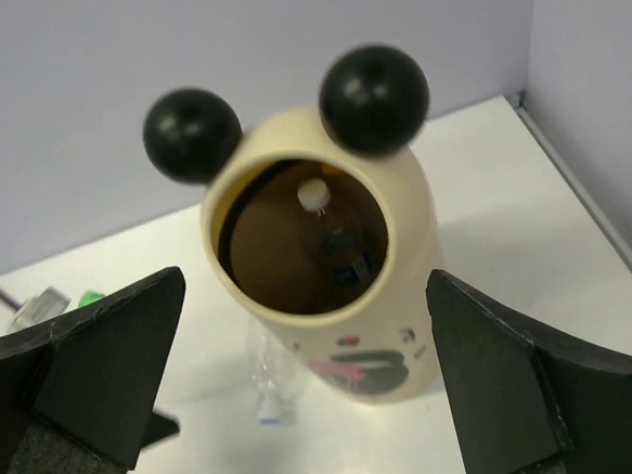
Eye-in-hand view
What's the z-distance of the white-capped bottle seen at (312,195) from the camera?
The camera is 0.420 metres from the white-capped bottle seen at (312,195).
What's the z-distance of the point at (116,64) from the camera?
The camera is 0.571 metres from the point at (116,64).
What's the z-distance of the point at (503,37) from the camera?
The camera is 0.626 metres from the point at (503,37).
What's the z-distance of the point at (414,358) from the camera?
The camera is 0.422 metres from the point at (414,358).
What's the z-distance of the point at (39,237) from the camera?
The camera is 0.814 metres from the point at (39,237).
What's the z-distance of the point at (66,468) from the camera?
The camera is 0.087 metres from the point at (66,468).
